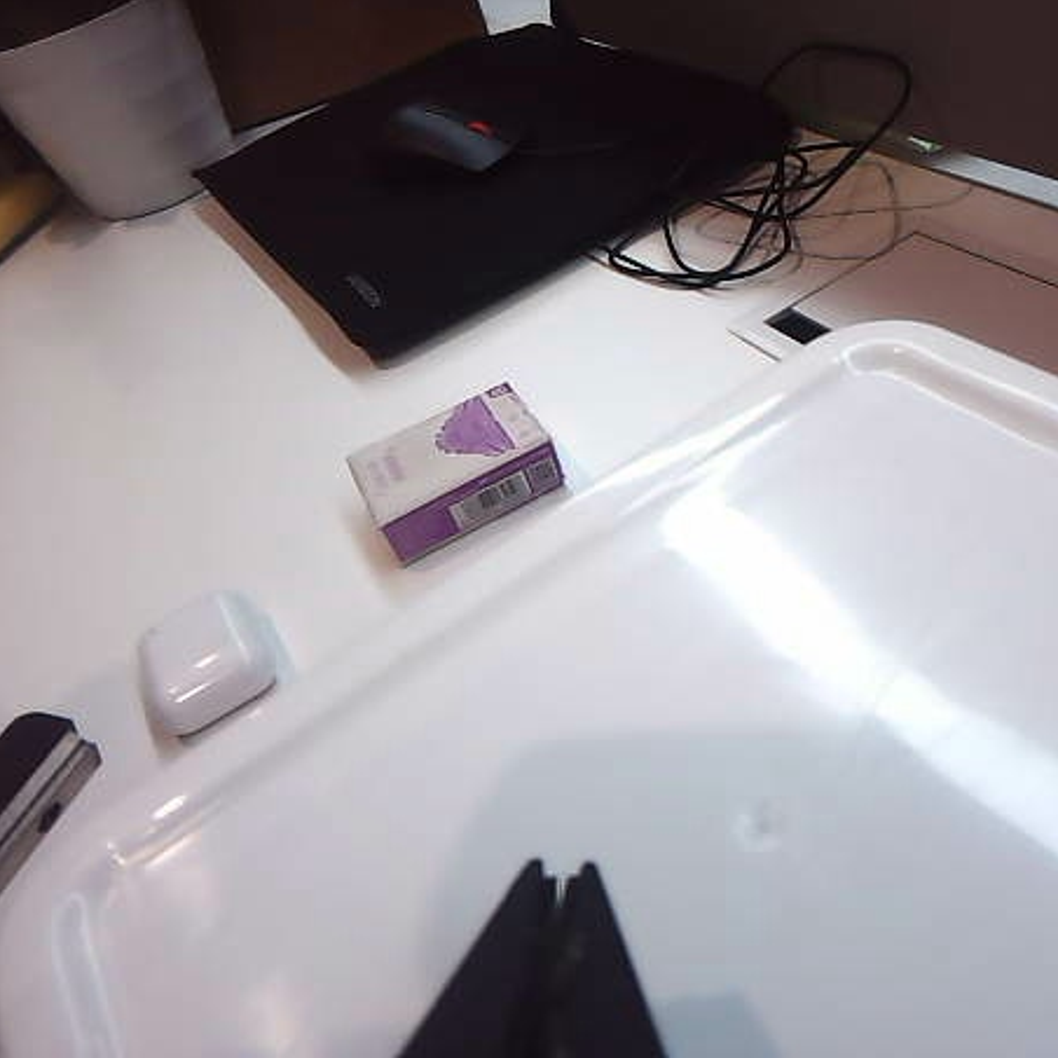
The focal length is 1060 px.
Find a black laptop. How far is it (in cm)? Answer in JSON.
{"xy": [488, 195], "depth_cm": 60.5}
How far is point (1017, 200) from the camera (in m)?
0.509
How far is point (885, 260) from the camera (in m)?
0.498
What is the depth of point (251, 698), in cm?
37.9
